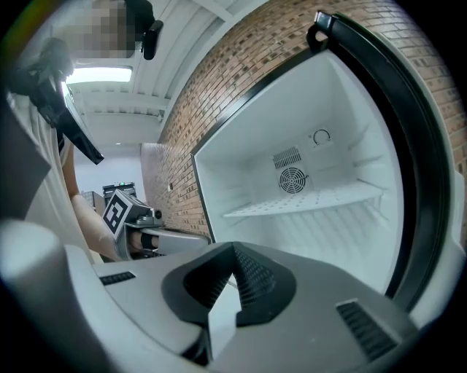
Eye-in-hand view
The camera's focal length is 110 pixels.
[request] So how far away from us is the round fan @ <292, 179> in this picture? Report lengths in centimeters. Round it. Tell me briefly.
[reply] The camera is separated from the round fan @ <292, 179> by 32 cm.
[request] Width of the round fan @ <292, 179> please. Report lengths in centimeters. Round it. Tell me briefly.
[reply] A gripper closing on the round fan @ <292, 179> needs an opening of about 8 cm.
